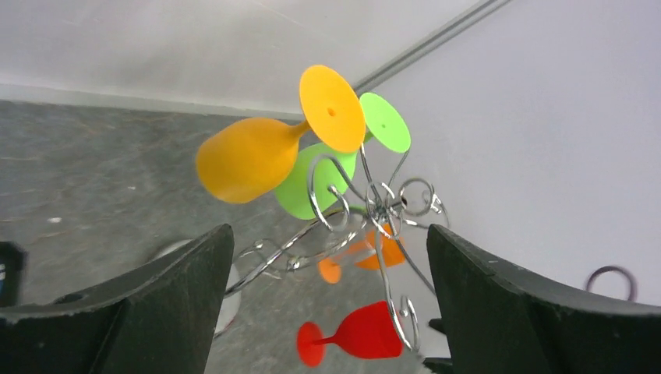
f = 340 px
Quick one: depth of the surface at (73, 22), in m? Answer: About 0.364 metres
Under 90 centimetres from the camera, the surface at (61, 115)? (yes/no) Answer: Yes
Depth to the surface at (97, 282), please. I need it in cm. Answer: About 38.3 centimetres
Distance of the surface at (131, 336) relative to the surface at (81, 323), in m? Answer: About 0.017 metres
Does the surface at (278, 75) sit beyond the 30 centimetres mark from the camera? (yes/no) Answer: Yes
